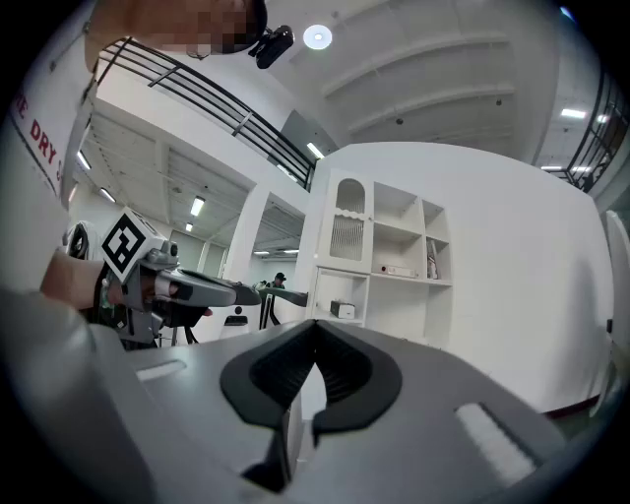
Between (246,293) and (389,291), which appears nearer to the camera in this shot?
(246,293)

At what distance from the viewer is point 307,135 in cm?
337.1

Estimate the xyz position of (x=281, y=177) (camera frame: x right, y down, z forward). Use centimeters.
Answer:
(-54.7, -112.1, 215.2)

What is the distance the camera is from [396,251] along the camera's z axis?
1.086 meters

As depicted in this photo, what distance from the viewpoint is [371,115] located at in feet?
10.676

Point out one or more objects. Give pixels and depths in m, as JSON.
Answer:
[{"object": "tissue box", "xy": [343, 310], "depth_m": 0.712}]

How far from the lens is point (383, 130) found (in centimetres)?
344.8

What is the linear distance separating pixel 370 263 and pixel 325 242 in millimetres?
269

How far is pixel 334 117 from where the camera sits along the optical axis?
3434mm

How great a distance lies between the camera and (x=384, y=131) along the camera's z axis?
3.449 metres

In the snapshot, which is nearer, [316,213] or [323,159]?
[316,213]

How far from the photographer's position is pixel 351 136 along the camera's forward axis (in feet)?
13.030

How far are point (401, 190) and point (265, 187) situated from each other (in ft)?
5.615

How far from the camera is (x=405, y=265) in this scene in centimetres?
101.4

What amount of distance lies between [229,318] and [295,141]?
4016mm

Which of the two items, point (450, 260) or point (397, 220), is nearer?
point (450, 260)

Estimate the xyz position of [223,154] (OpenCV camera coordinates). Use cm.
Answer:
(-110.1, -114.1, 142.9)

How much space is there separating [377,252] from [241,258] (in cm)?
147.5
